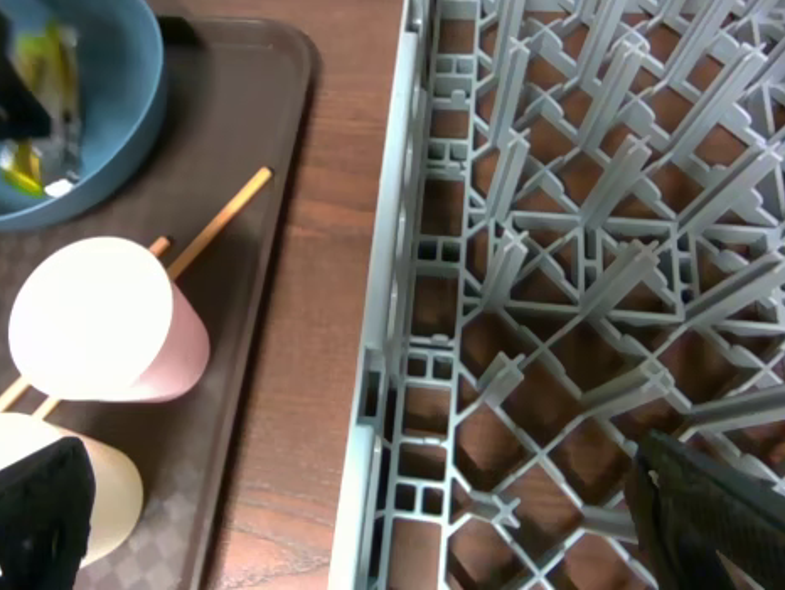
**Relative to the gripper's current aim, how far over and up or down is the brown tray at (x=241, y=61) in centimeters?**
left by 8.2 cm / up by 5.4 cm

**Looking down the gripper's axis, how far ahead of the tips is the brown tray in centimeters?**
~35.7 cm

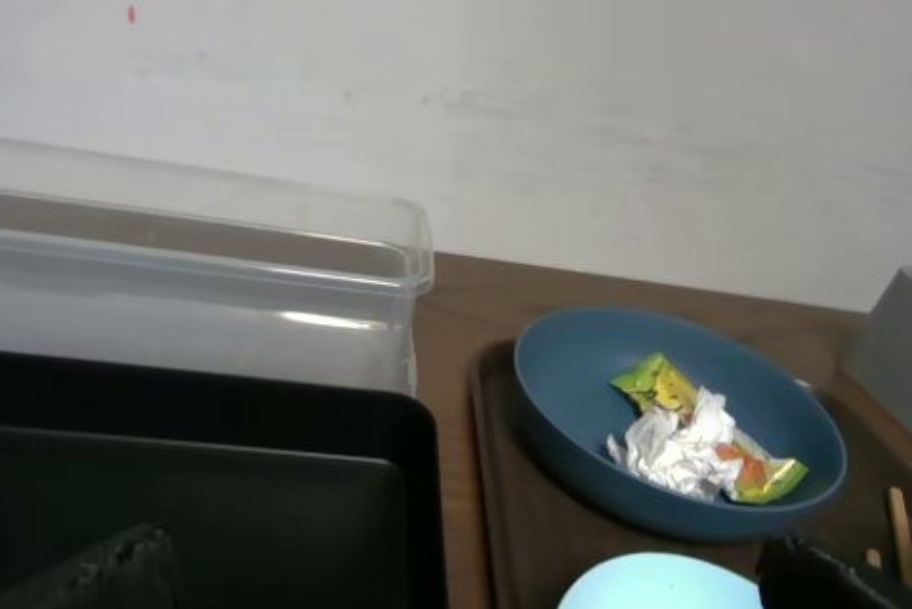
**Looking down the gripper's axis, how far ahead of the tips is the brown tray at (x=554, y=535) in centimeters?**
~17.5 cm

